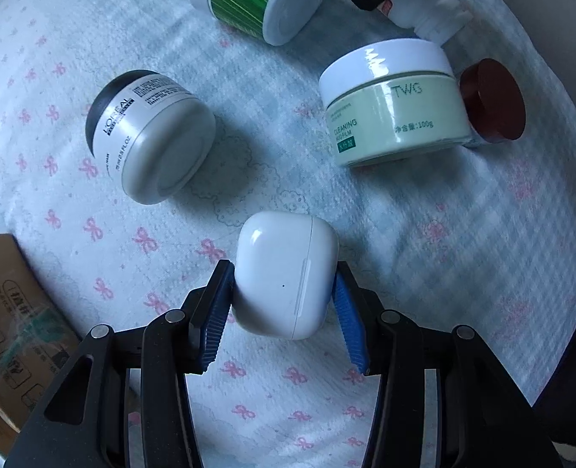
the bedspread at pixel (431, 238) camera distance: 13.8 centimeters.
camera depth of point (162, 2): 10.5 centimeters.
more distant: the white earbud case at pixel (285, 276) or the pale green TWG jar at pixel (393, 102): The white earbud case.
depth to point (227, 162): 12.5 centimeters.
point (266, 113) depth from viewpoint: 12.3 centimeters.
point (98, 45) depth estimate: 10.6 centimeters.
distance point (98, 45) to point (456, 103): 21.0 centimeters.
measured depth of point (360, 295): 9.4 centimeters.
